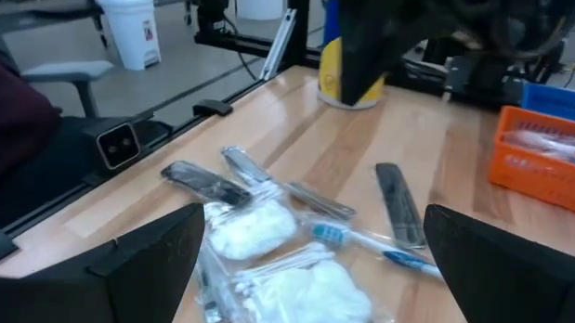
Identify whichever of point <221, 159> and point <99, 255> lies farther from the camera.
Options: point <99, 255> | point <221, 159>
Answer:
point <221, 159>
Estimate depth: point <19, 14>.
Options: 4.670 metres | 9.056 metres | 2.408 metres
Answer:
2.408 metres
Estimate the distance that separates point <221, 159> and point <19, 14>.
Options: 5.519 metres | 3.125 metres
Answer:
3.125 metres
Would you say point <64, 52> sits under 7 metres away from the camera?
Options: Yes | No
Answer:
Yes
Please report the distance between the lens and point <215, 92>.
Options: 2.399 metres | 1.459 metres
Answer:
2.399 metres
